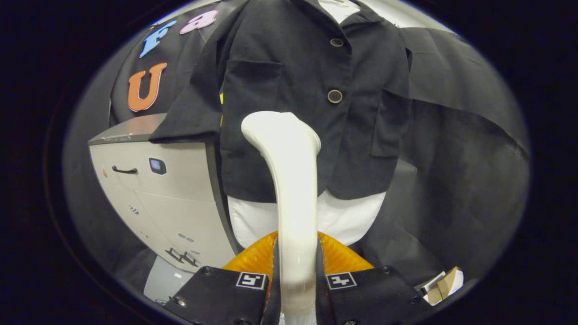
Query: How far is the surface at (292, 111) from me, looking through this camera, in cm? Reply in plain English.
Result: 22.2 cm from the camera.
Query: Does the steamer located at (290, 187) appear deeper in the image than the white shirt located at (344, 216)?
Result: no
Query: Depth of the black jacket located at (296, 80) from the viewer, in cm? Reply in plain English.
Result: Roughly 20.5 cm from the viewpoint.
